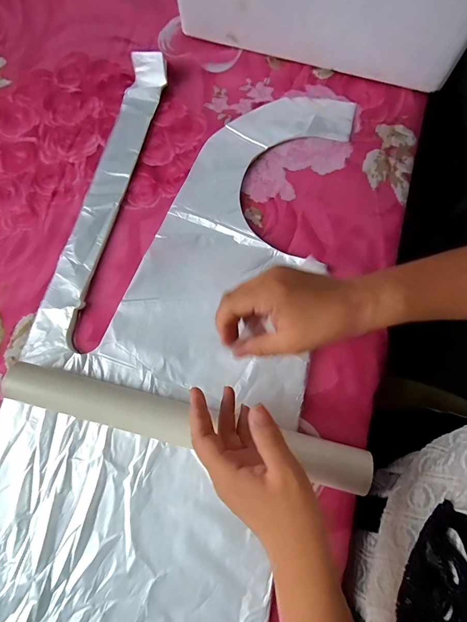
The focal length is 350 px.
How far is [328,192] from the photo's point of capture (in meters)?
0.449

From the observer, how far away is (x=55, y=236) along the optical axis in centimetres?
44.1

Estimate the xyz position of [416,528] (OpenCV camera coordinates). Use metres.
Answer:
(0.158, 0.188, 0.303)

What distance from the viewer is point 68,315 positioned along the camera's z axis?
1.327ft

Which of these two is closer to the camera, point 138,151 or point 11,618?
point 11,618

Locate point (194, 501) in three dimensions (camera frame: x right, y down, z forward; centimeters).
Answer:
(-3.9, 18.9, 34.8)

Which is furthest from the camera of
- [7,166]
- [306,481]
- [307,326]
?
[7,166]

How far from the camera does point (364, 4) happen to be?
0.404 m

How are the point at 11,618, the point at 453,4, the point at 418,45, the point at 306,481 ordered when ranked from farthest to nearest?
the point at 418,45
the point at 453,4
the point at 11,618
the point at 306,481

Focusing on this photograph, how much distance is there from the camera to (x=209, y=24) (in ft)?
1.591

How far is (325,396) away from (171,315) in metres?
0.191

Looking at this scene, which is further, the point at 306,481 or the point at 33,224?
the point at 33,224

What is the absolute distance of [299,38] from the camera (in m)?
0.469

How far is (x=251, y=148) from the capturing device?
1.510 ft

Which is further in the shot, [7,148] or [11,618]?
[7,148]

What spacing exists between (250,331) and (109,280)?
20.3 centimetres

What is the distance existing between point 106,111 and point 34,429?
0.424 m

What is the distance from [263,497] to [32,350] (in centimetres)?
30.2

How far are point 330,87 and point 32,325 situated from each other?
49.5cm

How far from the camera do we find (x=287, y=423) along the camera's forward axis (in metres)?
0.359

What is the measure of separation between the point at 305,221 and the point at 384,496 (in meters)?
0.317

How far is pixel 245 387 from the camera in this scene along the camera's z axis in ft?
1.227

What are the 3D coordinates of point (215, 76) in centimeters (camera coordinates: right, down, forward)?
(-2.5, -33.3, 50.4)
